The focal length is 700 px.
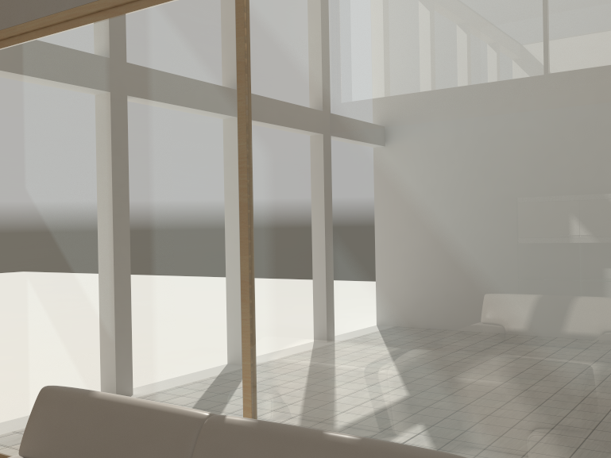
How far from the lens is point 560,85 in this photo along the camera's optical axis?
246 centimetres

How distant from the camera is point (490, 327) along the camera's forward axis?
102 inches

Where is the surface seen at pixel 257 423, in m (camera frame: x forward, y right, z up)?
(2.21, -0.15, -0.61)

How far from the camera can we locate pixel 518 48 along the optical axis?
2538mm

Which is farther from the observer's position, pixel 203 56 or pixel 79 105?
pixel 79 105

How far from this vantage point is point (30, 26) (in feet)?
13.2

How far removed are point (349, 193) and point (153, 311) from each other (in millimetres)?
1279

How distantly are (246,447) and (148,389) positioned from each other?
155 centimetres

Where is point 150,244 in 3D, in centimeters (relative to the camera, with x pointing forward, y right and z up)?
(356, -79, -8)

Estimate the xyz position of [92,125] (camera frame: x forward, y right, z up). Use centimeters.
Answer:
(379, -116, 57)

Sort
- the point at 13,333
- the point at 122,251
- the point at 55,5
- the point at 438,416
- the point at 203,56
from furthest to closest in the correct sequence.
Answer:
the point at 13,333 > the point at 55,5 > the point at 122,251 > the point at 203,56 > the point at 438,416

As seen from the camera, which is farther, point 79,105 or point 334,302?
point 79,105

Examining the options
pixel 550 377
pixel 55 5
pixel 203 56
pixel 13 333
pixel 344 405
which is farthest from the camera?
pixel 13 333

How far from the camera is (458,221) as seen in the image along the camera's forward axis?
266cm

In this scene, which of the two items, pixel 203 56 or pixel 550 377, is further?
pixel 203 56

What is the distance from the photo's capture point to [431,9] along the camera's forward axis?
107 inches

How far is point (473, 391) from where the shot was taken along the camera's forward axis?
2.63 m

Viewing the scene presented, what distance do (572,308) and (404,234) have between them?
2.19 feet

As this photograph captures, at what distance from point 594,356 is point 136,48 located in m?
2.58

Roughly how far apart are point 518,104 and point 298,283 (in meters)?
1.15

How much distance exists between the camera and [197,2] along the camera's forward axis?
3375mm

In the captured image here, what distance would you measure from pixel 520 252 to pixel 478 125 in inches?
19.3

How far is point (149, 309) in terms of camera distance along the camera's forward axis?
3563 mm
